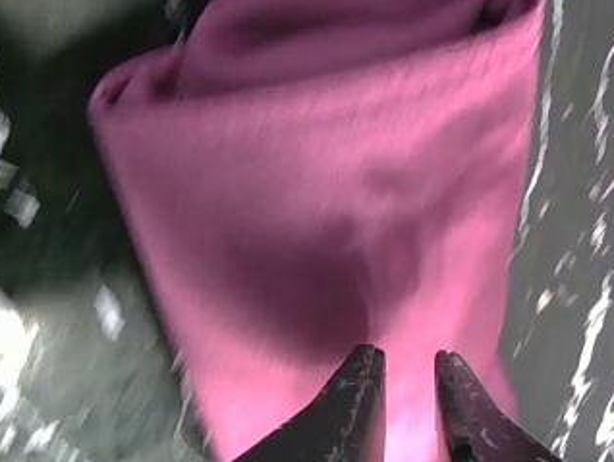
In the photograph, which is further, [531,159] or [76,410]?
[531,159]

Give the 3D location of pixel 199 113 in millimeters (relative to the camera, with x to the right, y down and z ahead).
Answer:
(-16, -18, 121)

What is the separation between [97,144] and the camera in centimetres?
14.3

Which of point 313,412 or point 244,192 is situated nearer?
point 313,412

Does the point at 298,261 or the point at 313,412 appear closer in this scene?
the point at 313,412

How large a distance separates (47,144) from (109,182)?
0.01m

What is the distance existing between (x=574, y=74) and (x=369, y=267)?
101 millimetres

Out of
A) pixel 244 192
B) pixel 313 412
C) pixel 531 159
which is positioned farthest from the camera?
pixel 531 159

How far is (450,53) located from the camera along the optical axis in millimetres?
130

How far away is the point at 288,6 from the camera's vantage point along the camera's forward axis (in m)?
0.13

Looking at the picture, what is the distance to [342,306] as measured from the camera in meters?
0.15

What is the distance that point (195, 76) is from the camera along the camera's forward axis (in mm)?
125

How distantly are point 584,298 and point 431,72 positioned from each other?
153 millimetres

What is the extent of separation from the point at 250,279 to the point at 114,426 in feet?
0.17

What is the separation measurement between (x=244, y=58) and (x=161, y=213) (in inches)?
1.16

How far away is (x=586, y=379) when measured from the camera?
0.907 ft

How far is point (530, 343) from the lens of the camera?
245 millimetres

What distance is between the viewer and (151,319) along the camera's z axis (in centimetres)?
16.3

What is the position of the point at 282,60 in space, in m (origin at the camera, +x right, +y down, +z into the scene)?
(-0.004, -0.027, 0.126)

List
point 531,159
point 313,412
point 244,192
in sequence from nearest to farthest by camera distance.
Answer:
point 313,412 < point 244,192 < point 531,159

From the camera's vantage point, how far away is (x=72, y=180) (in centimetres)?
14.3

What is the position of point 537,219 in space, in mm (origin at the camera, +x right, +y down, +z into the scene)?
(70, -4, 221)

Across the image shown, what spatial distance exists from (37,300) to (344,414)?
7.1cm
